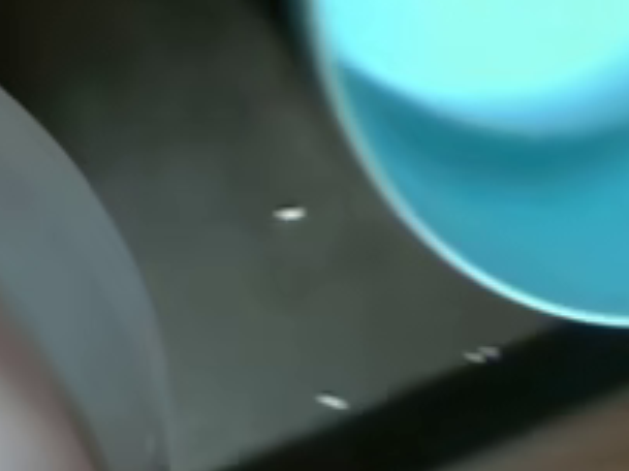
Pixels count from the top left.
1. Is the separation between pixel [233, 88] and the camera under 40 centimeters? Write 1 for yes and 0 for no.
1
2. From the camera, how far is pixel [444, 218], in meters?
0.163 meters
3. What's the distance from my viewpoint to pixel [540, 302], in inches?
6.1 inches
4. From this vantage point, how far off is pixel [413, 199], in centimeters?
15.7 centimeters
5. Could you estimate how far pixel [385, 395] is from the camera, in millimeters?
206 millimeters
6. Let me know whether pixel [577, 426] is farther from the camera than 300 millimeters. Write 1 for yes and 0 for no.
0
